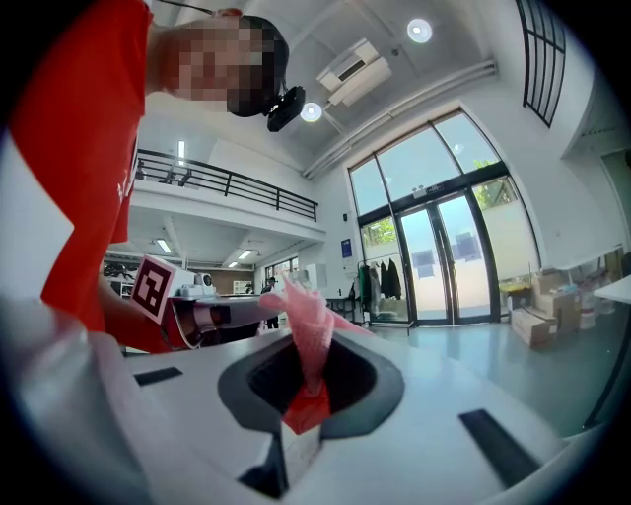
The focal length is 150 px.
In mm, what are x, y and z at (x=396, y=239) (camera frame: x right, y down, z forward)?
(1690, -279, 2921)

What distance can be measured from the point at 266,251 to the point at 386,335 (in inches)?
179.29

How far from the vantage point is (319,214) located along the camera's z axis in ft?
14.389

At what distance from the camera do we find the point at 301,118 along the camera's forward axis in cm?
337.0

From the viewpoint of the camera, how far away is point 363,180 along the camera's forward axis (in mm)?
3678

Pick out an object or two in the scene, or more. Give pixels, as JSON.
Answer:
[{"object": "bunched cloth", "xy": [304, 321]}]

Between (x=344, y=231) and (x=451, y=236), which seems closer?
(x=451, y=236)

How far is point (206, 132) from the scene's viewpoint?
2821 millimetres

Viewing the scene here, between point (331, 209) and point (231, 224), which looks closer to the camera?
point (231, 224)

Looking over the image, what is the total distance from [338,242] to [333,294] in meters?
1.351

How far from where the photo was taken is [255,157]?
357.2 cm

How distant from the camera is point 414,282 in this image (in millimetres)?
2595

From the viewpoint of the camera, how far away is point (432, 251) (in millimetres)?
2406

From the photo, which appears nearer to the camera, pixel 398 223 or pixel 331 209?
pixel 398 223

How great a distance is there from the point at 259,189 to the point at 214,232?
163.4 cm

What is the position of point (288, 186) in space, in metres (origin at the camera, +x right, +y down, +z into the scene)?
(-0.833, -1.890, 4.035)

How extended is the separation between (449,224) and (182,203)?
4890 millimetres

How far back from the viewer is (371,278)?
2.786 meters
